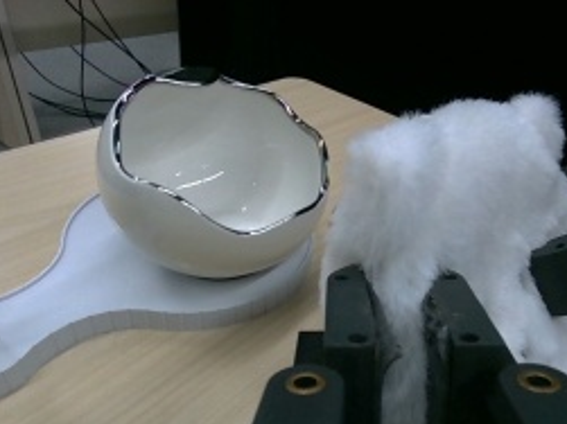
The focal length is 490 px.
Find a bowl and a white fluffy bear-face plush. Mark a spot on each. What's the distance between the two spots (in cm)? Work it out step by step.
Bowl: pixel (213, 172), depth ≈ 33.2 cm
White fluffy bear-face plush: pixel (459, 197), depth ≈ 12.2 cm
Offset in the image plane ≈ 13.0 cm
Depth offset = 33.2 − 12.2 = 21.0 cm
Distance = √(offset in the image plane² + depth offset²) = √(13.0² + 21.0²) = 24.7 cm
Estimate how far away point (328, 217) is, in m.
0.407
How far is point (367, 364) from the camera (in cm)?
8.2
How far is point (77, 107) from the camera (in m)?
1.821
